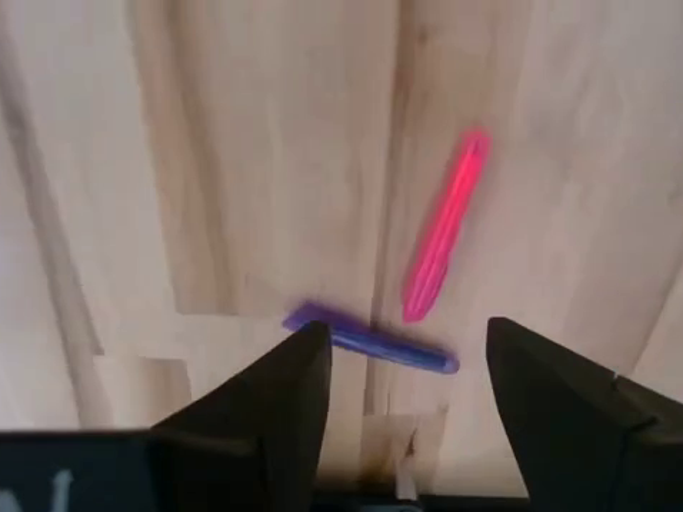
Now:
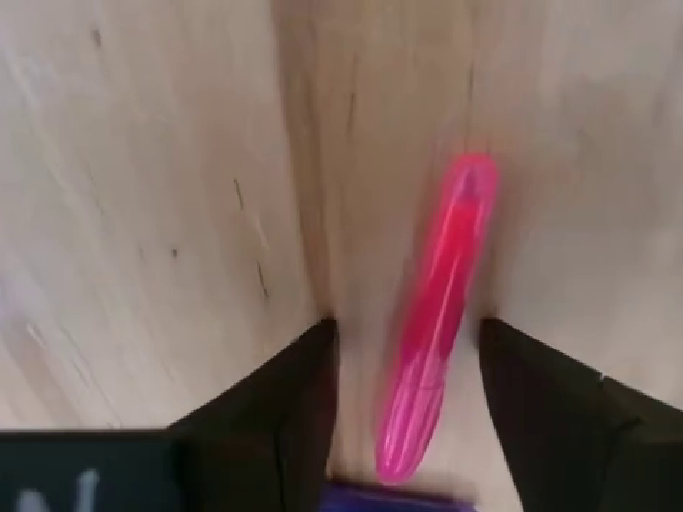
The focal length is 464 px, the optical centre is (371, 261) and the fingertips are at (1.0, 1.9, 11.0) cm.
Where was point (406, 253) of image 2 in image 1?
[440, 177]
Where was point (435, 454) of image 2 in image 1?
[437, 309]
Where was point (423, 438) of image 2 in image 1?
[432, 295]
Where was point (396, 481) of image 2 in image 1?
[414, 320]
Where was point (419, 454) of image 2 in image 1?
[429, 303]
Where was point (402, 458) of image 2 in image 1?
[419, 301]
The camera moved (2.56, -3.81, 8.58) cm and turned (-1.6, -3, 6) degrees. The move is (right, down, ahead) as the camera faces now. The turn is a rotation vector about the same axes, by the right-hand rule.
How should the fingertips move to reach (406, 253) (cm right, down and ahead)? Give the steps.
Same point in image 1: (440, 177)
Lens distortion: small
Without the rotation = (440, 177) rotated by (1.6, 3, -6) degrees = (455, 155)
Disparity in y = 155 - 253 = -98 px
Pixels from centre = 155 - 261 = -106 px
Depth = (focal length * move down - pixels from centre * move ahead) / disparity = (464 * (-3.81) - (-106) * 8.58) / (-98) = (-1767.84 - (-909.48)) / (-98) = -858.36 / (-98) = 8.8 cm
Right of the camera = (x - centre x) * depth / focal length = (406 - 371) * 8.8 / 464 = 0.7 cm
Down from the camera = (y - centre y) * depth / focal length = (253 - 261) * 8.8 / 464 = -0.2 cm
From the fingertips = (right, down, depth) - fingertips = (0.7, -0.2, 8.8) - (1.0, 1.9, 11.0) = (-0.3, -2.1, -2.2) cm
Would the fingertips close on that exact spot? no
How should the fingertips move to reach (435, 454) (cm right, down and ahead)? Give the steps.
Same point in image 1: (437, 309)
Lens distortion: small
Without the rotation = (437, 309) rotated by (1.6, 3, -6) degrees = (466, 288)
Disparity in y = 288 - 454 = -166 px
Pixels from centre = 288 - 261 = 27 px
Depth = (focal length * move down - pixels from centre * move ahead) / disparity = (464 * (-3.81) - 27 * 8.58) / (-166) = (-1767.84 - 231.66) / (-166) = -1999.5 / (-166) = 12.0 cm
Right of the camera = (x - centre x) * depth / focal length = (435 - 371) * 12.0 / 464 = 1.7 cm
Down from the camera = (y - centre y) * depth / focal length = (454 - 261) * 12.0 / 464 = 5.0 cm
From the fingertips = (right, down, depth) - fingertips = (1.7, 5.0, 12.0) - (1.0, 1.9, 11.0) = (0.7, 3.1, 1.0) cm
Would the fingertips close on that exact spot? no
